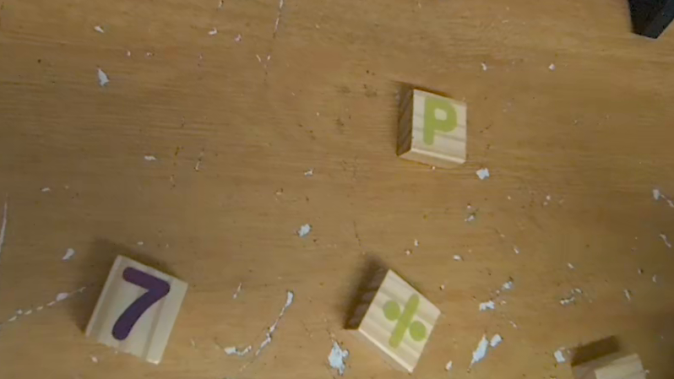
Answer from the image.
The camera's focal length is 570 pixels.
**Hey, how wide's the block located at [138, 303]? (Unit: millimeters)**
Approx. 30 mm

